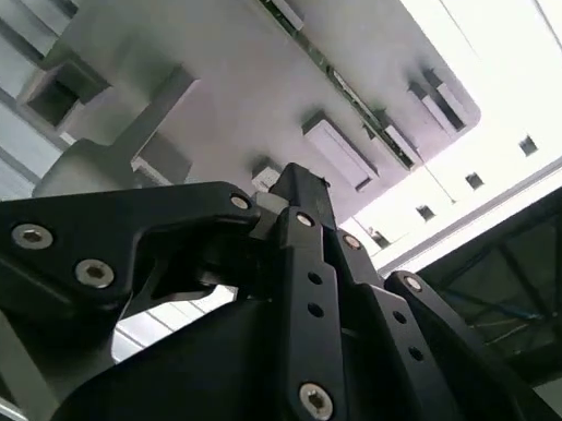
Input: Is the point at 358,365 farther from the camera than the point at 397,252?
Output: no
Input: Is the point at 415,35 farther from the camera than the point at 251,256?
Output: yes
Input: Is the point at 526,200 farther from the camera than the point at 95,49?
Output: yes
